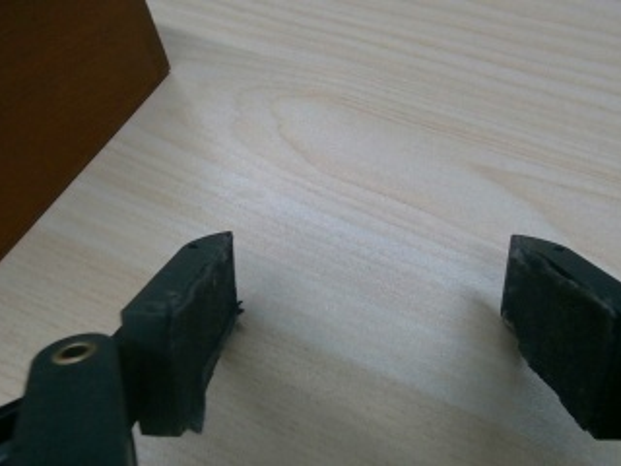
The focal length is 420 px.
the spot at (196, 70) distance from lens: 6.0 inches
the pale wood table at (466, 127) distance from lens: 5.3 inches
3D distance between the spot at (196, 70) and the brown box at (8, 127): 2.6 inches
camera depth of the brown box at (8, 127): 4.2 inches
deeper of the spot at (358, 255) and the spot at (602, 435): the spot at (358, 255)
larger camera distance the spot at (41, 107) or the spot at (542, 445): the spot at (41, 107)
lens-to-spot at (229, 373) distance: 3.9 inches
